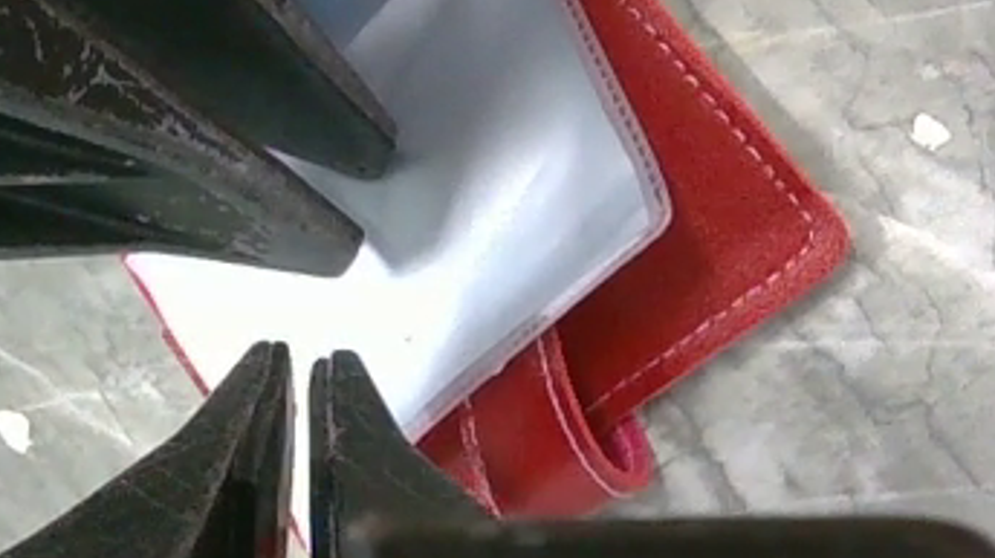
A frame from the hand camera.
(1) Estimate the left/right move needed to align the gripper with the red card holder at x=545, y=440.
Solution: right by 3.0 cm
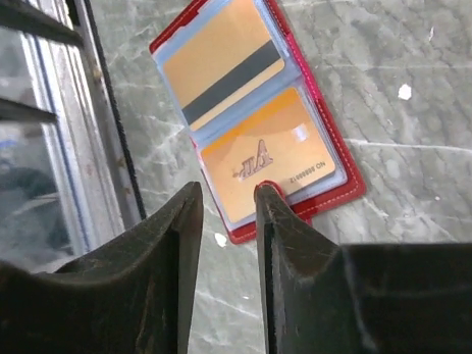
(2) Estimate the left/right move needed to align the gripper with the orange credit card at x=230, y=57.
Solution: left by 0.6 cm
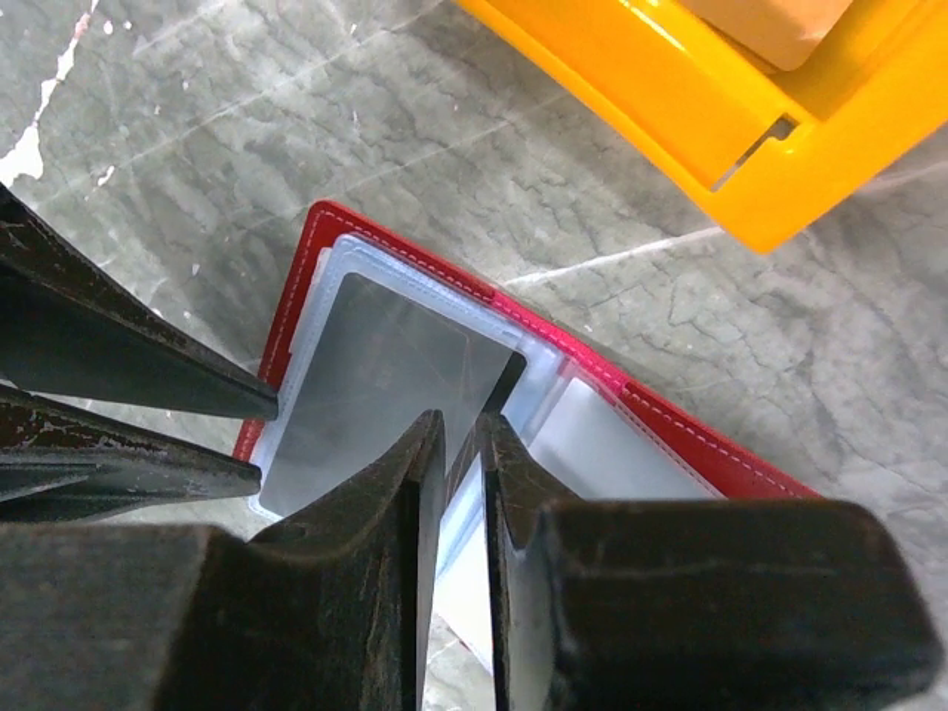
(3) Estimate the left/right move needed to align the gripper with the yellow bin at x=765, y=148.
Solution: right by 4.6 cm
